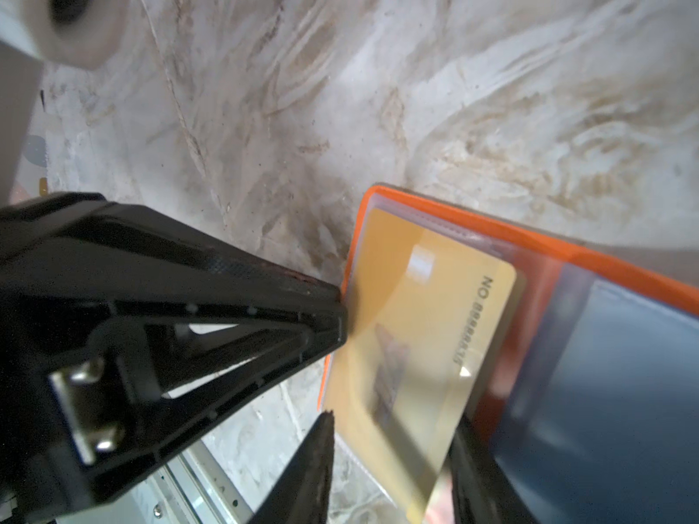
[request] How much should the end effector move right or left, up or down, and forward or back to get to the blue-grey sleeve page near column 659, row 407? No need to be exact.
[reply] 0.06 m to the right, 0.03 m up and 0.02 m back in the gripper frame.
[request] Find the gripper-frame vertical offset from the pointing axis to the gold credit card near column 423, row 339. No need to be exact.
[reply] It's 0.03 m up.
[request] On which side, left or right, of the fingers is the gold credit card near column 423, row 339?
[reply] Going by the photo, right.
